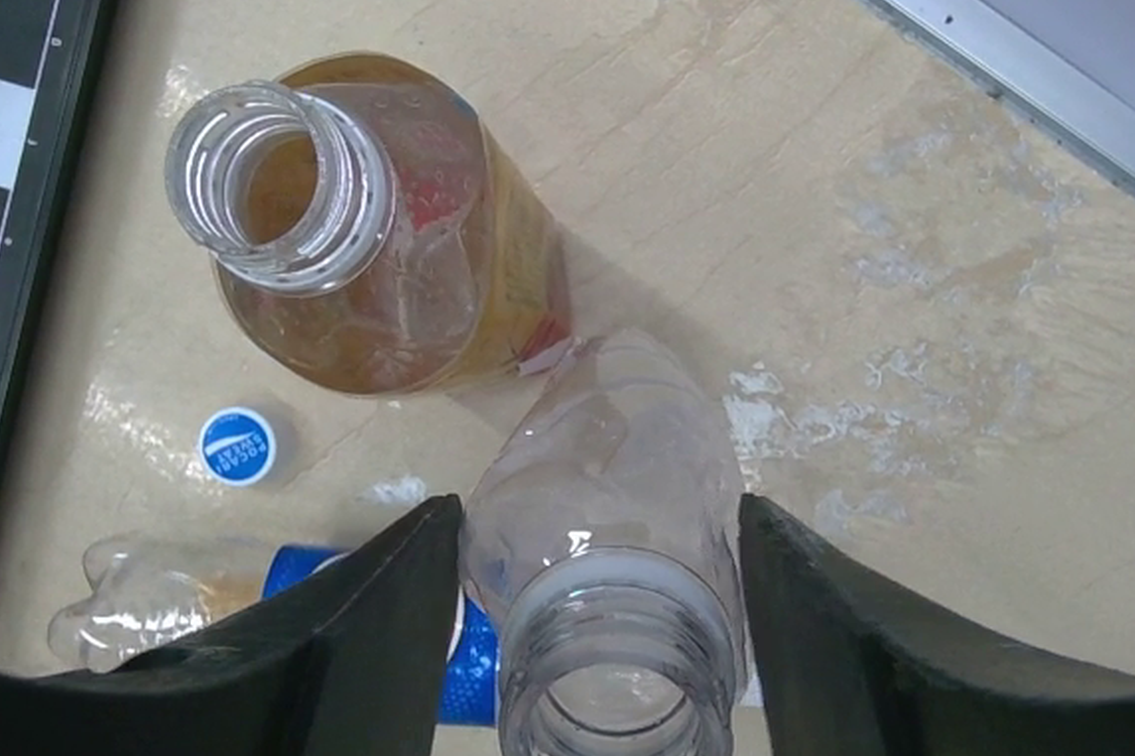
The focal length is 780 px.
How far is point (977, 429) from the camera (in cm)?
29.6
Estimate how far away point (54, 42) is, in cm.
26.7
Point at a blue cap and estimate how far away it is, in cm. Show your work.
Location: (239, 441)
Opposite edges: (238, 407), (238, 485)
Size in the image = 485 - 407 = 78 px
Actual size ~ 2.8 cm
Depth = focal length * actual size / size in the image = 780 * 2.8 / 78 = 28.0 cm
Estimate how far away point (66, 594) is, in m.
0.299
